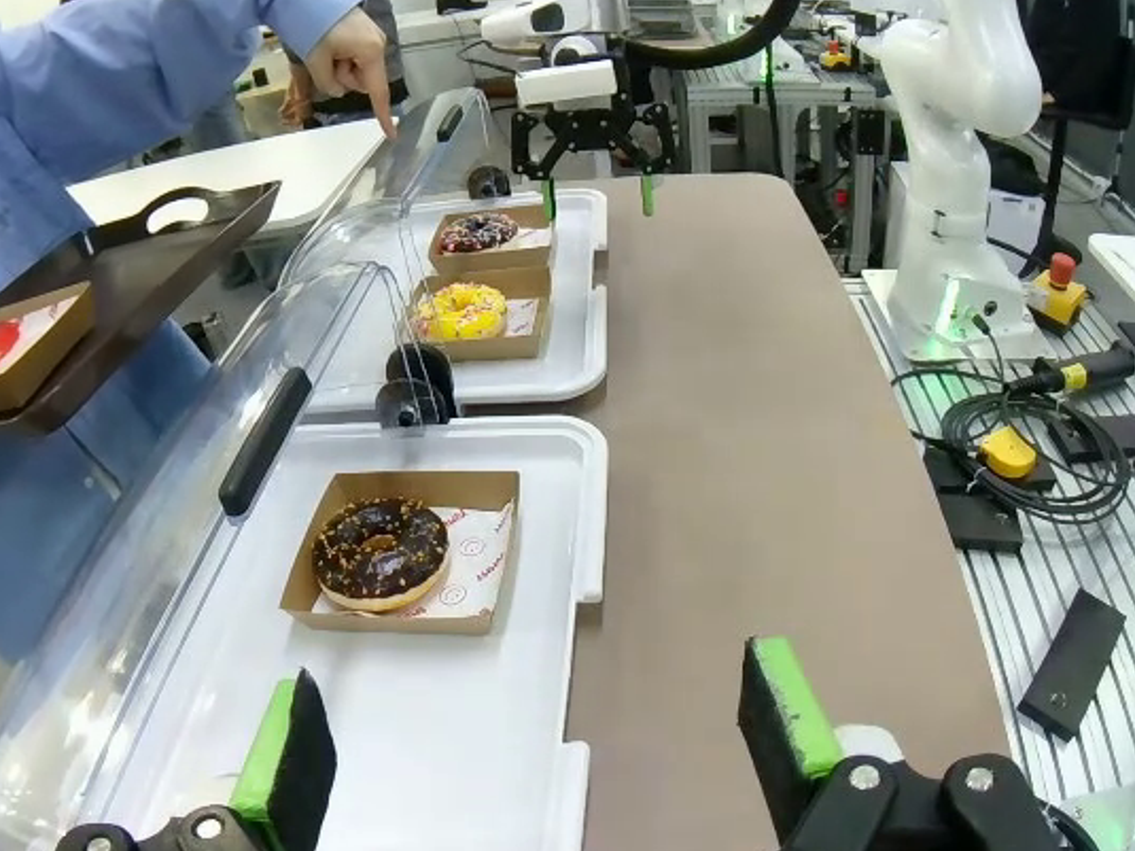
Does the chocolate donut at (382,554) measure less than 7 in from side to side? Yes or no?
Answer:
Yes
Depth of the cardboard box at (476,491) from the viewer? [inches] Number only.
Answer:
22
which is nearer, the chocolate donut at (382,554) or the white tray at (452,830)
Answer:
white tray
